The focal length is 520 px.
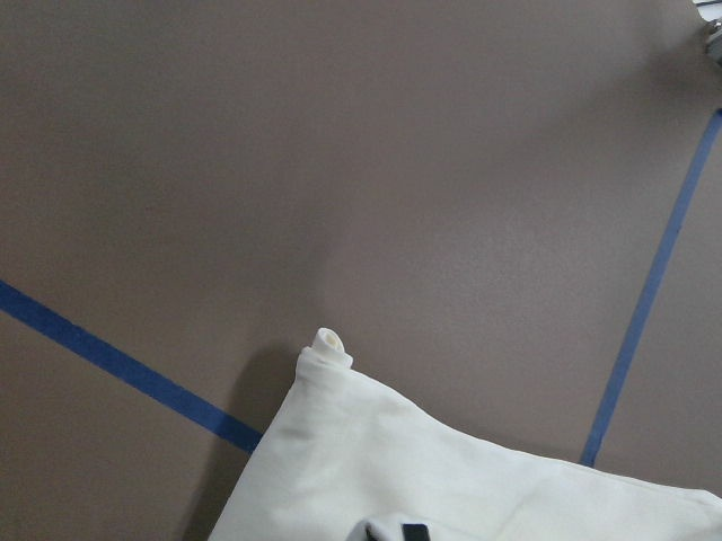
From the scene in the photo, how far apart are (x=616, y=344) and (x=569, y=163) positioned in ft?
0.37

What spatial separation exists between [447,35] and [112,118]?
0.19m

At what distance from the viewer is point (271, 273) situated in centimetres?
25.4

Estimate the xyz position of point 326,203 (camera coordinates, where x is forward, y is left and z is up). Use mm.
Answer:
(269, 18, 36)

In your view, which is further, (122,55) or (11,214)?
(122,55)

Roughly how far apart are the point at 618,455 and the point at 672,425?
4.5cm

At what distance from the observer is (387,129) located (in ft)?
0.94

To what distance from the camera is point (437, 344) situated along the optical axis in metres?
0.27

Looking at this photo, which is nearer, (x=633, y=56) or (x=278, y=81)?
(x=278, y=81)

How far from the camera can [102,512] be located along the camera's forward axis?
21.6 cm

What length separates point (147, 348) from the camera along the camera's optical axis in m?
0.23

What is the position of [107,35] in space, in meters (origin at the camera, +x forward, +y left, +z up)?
(0.250, 0.121, 0.114)

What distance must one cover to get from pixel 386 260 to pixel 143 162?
0.415 ft

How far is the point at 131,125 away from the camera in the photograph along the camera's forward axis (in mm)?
246

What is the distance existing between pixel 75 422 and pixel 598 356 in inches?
10.67

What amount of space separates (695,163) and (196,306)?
1.096 ft

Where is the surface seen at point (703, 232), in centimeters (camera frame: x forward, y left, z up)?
(34.6, -22.6, 2.7)

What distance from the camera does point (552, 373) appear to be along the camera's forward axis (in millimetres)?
292

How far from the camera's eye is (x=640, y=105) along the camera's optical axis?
0.35 metres

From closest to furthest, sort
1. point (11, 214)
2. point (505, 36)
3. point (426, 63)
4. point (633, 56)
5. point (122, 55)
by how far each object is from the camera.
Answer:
point (11, 214), point (122, 55), point (426, 63), point (505, 36), point (633, 56)

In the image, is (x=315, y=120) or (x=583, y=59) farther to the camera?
(x=583, y=59)

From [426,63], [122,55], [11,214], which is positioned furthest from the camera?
[426,63]

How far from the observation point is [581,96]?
1.093 ft
